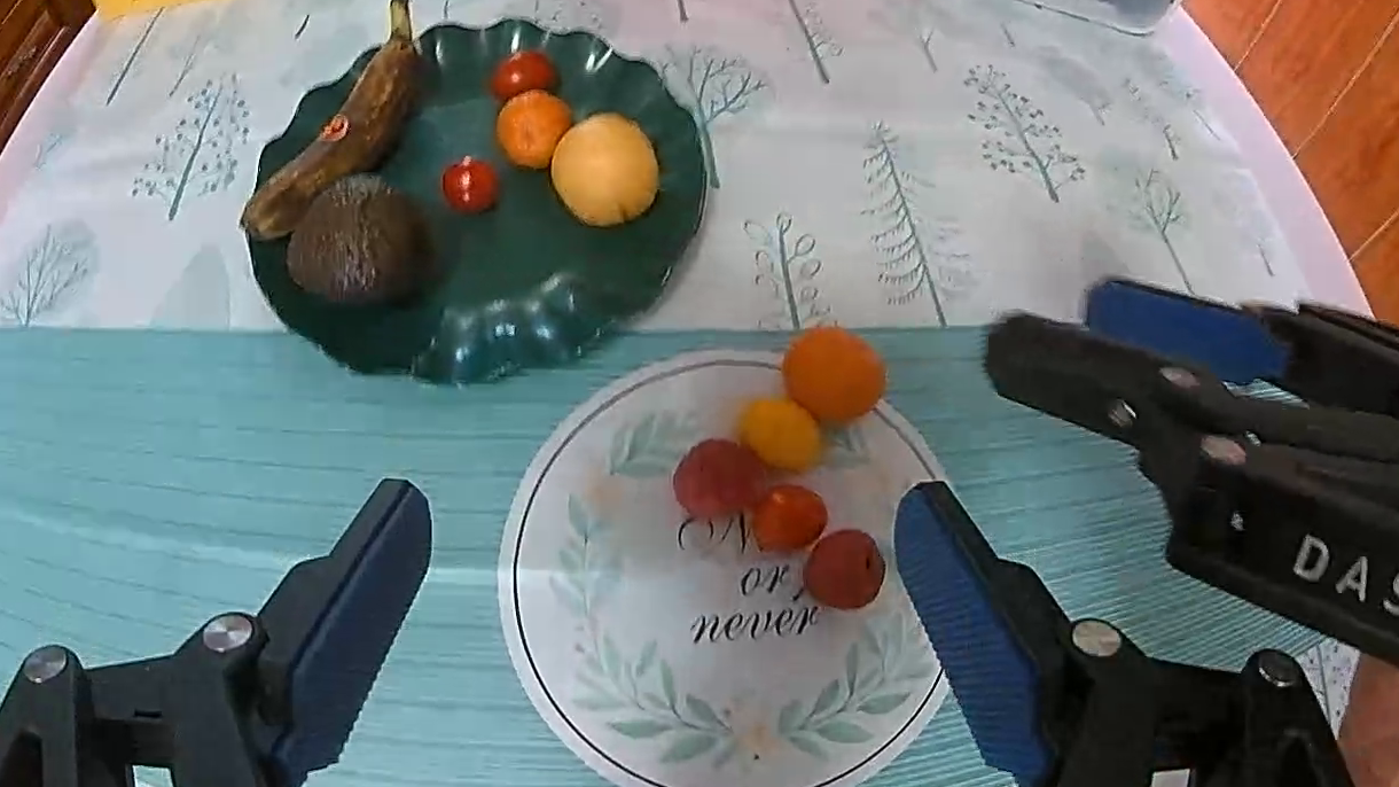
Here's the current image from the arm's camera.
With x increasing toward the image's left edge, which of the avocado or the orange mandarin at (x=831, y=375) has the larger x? The avocado.
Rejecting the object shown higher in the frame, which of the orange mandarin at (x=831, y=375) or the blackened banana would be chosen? The orange mandarin.
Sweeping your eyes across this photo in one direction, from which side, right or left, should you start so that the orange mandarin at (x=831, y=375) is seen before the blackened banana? Right.
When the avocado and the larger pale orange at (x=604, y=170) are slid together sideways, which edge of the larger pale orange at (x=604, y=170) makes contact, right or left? Left.
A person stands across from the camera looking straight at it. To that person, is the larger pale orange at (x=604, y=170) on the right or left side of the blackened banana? Left.
